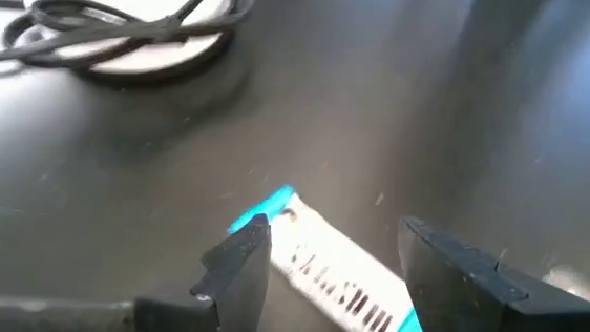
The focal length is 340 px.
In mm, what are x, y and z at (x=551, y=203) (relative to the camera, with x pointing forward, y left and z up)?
(184, -140, -20)

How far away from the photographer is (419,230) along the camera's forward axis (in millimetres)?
88

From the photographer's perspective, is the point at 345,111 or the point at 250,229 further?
the point at 345,111

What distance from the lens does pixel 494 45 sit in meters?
0.258

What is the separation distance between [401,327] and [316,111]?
126 millimetres

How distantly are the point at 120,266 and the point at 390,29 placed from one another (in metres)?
0.239

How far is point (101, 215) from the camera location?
16.4 centimetres

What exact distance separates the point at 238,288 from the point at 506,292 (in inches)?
1.97

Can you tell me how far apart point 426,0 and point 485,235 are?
8.26 inches

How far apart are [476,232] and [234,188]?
12.5 centimetres

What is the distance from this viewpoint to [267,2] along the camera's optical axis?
10.67 inches

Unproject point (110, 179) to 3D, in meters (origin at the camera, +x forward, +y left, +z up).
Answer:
(0.175, 0.096, -0.007)

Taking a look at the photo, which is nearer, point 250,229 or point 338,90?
point 250,229

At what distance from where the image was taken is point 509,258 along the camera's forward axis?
0.164 metres

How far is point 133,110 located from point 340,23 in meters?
0.163

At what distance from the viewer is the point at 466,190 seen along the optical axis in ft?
0.605

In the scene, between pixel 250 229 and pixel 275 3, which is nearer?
pixel 250 229

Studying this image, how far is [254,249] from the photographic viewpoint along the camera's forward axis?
0.081 m

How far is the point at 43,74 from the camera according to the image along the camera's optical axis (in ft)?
0.698

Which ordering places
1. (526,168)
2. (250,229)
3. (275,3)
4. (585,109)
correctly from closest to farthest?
1. (250,229)
2. (526,168)
3. (585,109)
4. (275,3)

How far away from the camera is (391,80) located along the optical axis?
229 mm

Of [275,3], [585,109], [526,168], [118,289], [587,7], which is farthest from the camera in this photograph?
[587,7]

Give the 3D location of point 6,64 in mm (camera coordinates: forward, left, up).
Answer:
(215, 184, 65)
